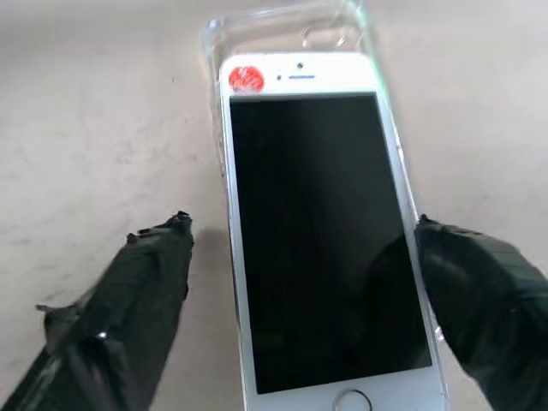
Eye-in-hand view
The spot at (407, 253) is how far from the camera?
1. 10.2 cm
2. 39.5 cm
3. 20.1 cm
4. 77.6 cm
1
The spot at (519, 175) is how far from the camera?
1. 12.3 cm
2. 7.6 cm
3. 2.8 cm
4. 4.6 cm
1
The spot at (284, 17) is how far from the camera?
1. 6.9 cm
2. 13.6 cm
2
The spot at (122, 86) is how far from the camera?
1. 12.4 cm
2. 6.5 cm
1
